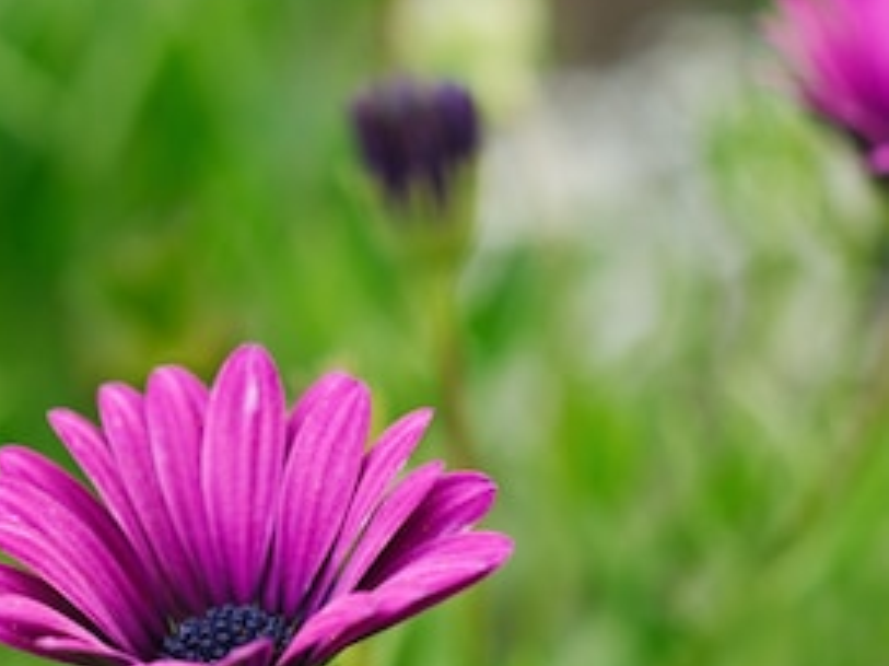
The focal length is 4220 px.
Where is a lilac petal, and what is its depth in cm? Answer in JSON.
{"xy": [241, 470], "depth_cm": 38.0}
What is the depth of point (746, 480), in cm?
47.8
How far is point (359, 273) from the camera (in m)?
0.53
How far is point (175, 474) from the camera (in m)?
0.38
